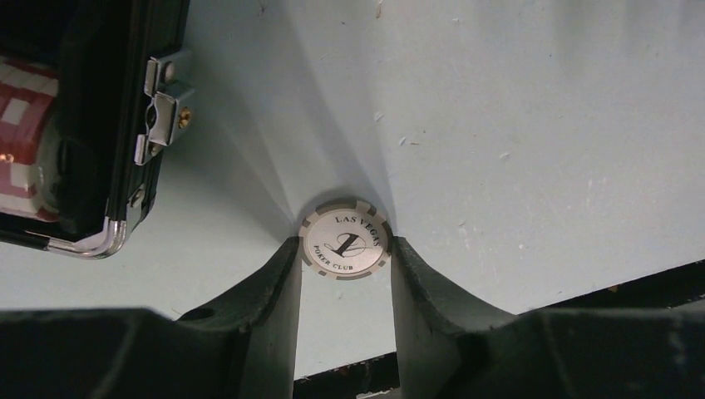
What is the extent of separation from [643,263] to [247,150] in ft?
0.64

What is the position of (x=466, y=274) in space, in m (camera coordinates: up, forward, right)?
(-0.035, 0.170, 0.053)

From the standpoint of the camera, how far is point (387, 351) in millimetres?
193

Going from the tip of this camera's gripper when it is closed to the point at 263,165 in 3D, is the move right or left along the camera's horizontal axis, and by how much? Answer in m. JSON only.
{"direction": "left", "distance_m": 0.032}

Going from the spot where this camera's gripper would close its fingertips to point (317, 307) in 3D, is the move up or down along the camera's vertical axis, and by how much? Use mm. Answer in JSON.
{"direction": "down", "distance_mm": 34}

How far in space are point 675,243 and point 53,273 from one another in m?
0.28

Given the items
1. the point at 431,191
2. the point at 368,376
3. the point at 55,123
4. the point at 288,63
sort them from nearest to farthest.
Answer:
the point at 55,123
the point at 288,63
the point at 431,191
the point at 368,376

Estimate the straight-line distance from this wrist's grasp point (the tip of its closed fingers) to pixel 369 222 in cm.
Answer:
1.2

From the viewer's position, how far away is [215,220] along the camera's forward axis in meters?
0.14

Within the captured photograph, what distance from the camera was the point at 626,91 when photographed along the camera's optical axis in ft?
0.43

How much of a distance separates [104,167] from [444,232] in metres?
0.12

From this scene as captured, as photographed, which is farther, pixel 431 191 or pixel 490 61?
pixel 431 191

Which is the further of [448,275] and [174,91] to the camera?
[448,275]

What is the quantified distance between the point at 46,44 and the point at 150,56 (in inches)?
1.10

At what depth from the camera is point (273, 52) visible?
0.11 meters

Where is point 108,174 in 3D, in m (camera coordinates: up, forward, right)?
(0.007, 0.092, -0.064)

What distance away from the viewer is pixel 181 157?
12.8 centimetres

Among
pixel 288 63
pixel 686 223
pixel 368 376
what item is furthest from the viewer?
pixel 368 376

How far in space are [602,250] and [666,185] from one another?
0.126 feet

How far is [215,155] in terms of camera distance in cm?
12.9

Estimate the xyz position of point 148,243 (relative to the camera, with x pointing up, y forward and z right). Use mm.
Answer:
(-18, 145, -85)

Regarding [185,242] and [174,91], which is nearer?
[174,91]

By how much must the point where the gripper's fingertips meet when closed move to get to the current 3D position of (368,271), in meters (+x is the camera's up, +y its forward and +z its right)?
(-0.014, 0.009, 0.009)

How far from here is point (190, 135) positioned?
12.4 cm

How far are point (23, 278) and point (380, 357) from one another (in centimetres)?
17.1

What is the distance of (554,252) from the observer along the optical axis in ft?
0.55

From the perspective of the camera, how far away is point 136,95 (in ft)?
0.27
